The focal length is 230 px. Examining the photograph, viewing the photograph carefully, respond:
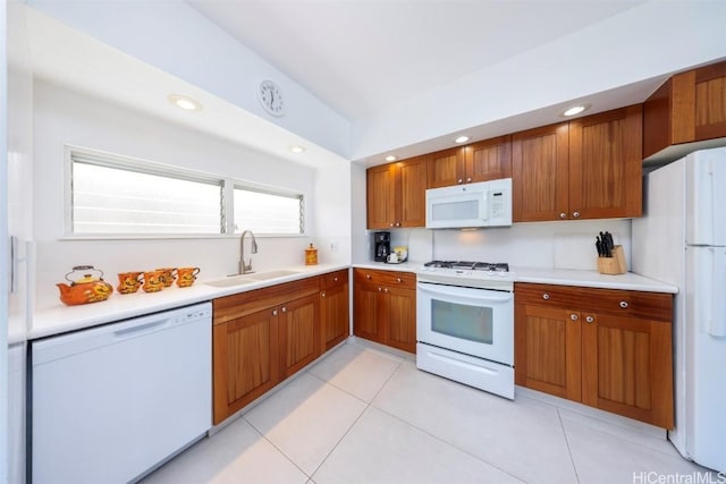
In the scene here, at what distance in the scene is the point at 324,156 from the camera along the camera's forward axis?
256 centimetres

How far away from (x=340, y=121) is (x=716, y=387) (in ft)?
10.4

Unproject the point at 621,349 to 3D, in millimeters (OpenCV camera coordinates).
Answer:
(1615, 674, 1462)

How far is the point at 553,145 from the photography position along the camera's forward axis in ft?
6.19

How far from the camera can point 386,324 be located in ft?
8.05

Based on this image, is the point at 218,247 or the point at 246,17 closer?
the point at 246,17

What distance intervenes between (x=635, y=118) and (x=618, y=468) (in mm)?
2160

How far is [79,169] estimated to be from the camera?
57.1 inches

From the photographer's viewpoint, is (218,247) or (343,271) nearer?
(218,247)

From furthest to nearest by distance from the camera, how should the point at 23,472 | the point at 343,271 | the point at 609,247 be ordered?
the point at 343,271 > the point at 609,247 > the point at 23,472

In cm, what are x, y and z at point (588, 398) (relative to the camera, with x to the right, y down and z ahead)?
(150, 104, 156)

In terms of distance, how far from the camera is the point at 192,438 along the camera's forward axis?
4.38 ft

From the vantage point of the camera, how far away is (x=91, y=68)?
122 cm

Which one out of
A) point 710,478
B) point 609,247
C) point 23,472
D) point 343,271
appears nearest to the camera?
point 23,472

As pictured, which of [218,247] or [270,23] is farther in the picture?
[218,247]

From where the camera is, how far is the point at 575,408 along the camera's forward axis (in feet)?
5.32

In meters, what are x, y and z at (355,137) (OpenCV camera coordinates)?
(-0.08, -1.18, 2.65)

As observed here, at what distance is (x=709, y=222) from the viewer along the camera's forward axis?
46.1 inches

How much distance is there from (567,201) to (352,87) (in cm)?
204

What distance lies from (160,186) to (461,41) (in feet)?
8.05

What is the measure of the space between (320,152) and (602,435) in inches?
119

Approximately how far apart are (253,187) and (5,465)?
2.21 metres

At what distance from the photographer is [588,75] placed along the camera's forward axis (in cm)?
152
